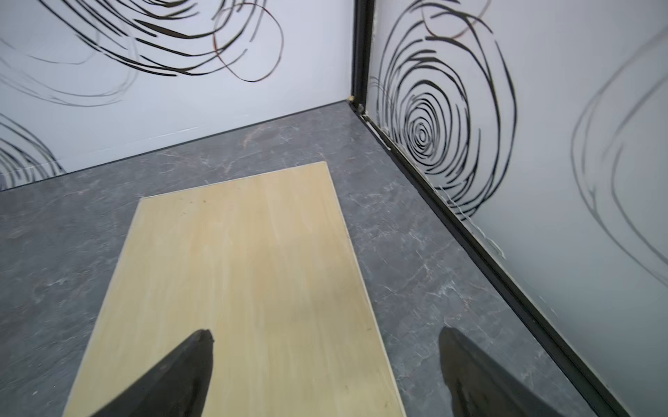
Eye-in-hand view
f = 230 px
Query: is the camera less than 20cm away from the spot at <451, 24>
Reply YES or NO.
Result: NO.
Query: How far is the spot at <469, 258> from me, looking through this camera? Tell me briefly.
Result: Around 28.5cm.
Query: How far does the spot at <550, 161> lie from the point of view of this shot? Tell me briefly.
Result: The camera is 23.2cm from the spot at <550, 161>.
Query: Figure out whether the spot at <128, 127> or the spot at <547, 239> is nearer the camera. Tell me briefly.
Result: Closer: the spot at <547, 239>
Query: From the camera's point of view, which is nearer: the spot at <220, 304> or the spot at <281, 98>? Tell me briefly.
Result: I'd say the spot at <220, 304>.
